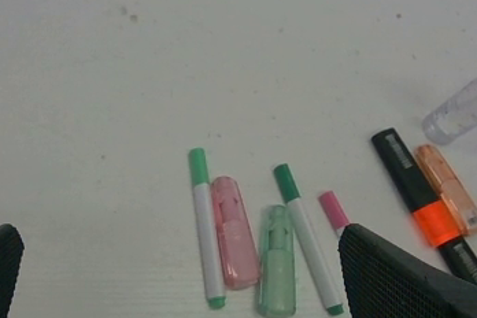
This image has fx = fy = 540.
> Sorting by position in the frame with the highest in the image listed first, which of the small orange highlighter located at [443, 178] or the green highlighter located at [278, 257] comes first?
the small orange highlighter
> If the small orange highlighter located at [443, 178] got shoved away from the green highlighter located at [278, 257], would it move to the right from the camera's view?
yes
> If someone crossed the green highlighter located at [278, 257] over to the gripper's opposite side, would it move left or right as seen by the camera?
left
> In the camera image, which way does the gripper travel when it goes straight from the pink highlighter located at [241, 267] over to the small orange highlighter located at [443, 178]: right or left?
right
